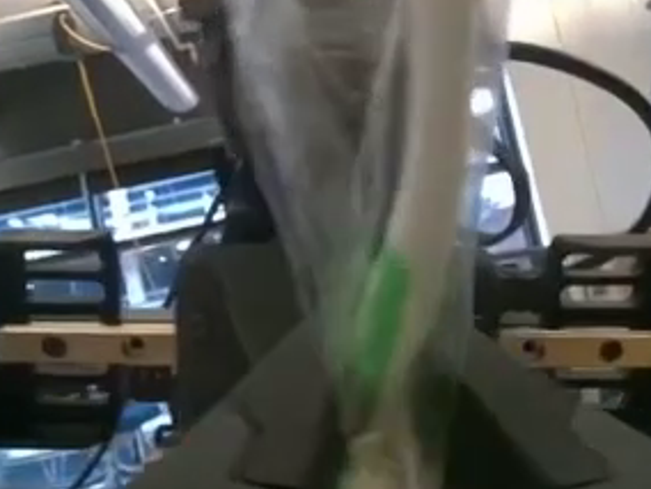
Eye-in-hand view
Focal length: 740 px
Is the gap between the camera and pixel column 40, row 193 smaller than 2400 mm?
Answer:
no
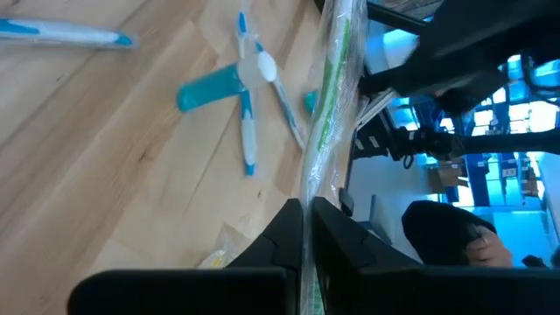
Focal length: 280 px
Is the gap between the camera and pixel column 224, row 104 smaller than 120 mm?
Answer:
no
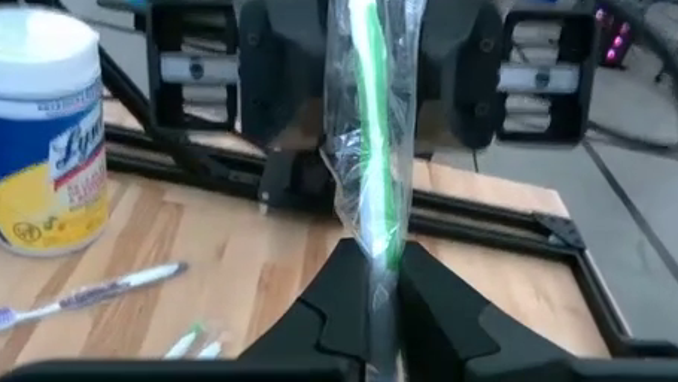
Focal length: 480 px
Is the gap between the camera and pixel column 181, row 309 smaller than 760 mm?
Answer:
yes
